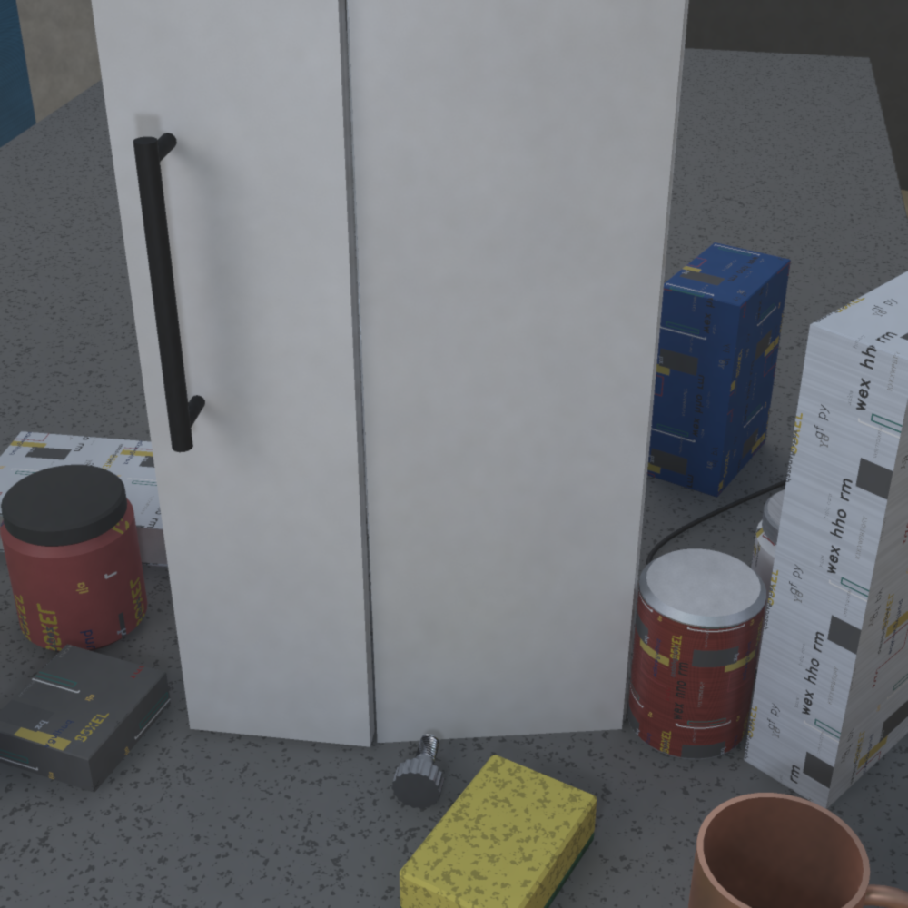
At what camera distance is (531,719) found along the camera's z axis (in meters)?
0.83

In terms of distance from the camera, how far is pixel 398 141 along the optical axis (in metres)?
0.64

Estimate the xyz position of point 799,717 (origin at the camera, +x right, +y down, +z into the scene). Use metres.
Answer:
(0.197, 0.151, 0.773)

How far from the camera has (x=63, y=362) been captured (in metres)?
1.26

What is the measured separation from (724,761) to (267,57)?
489 mm

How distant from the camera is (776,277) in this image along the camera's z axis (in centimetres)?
103.6

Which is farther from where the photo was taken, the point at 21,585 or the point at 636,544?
the point at 21,585

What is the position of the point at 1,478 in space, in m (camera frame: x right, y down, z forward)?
(-0.345, 0.018, 1.031)

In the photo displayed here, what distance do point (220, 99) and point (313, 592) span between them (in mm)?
284

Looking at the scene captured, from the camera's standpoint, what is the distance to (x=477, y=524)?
2.476ft

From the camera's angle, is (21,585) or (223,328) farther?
(21,585)

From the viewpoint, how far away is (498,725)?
2.738ft

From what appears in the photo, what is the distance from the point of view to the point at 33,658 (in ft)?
2.96

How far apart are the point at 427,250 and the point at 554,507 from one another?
17.1 cm

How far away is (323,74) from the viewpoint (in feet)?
2.01

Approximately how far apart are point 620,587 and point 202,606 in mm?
244

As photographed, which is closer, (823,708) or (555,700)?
(823,708)
